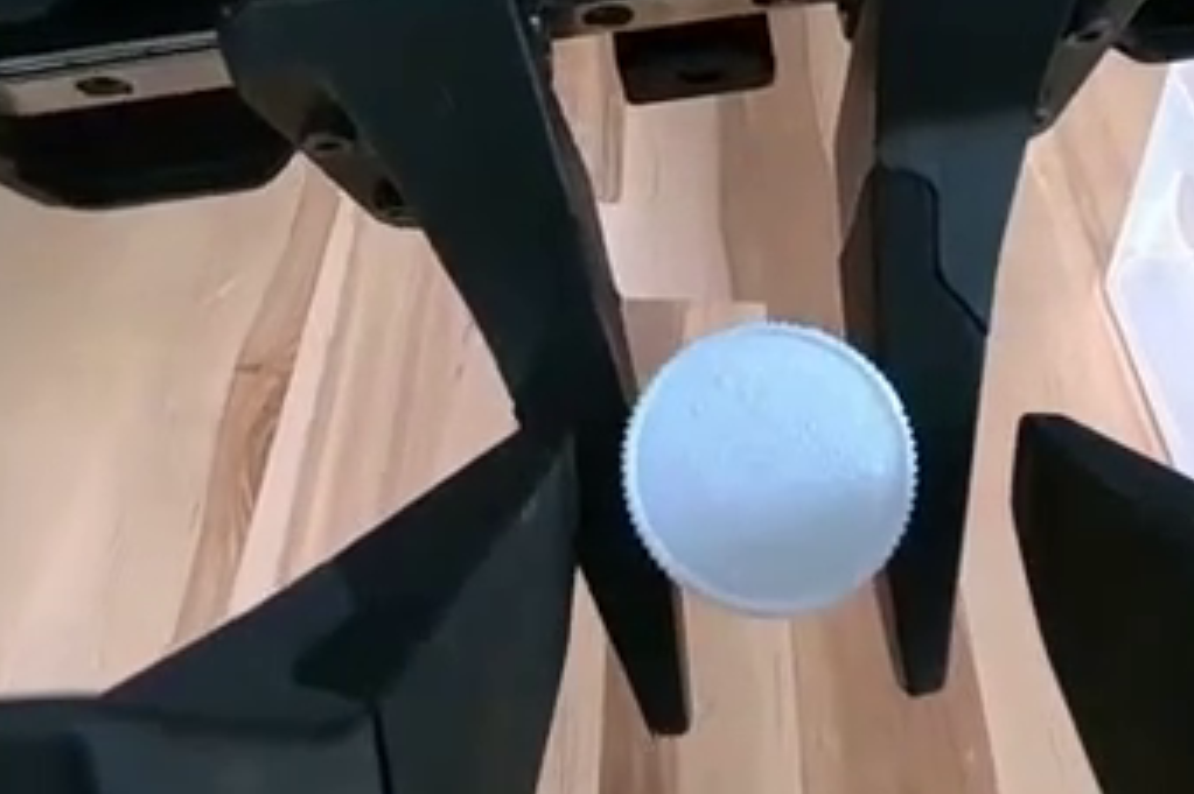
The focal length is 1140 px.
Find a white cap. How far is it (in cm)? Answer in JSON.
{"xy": [772, 445], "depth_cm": 10.4}
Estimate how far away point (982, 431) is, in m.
0.31
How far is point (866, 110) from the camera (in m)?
0.12
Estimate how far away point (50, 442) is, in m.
0.28
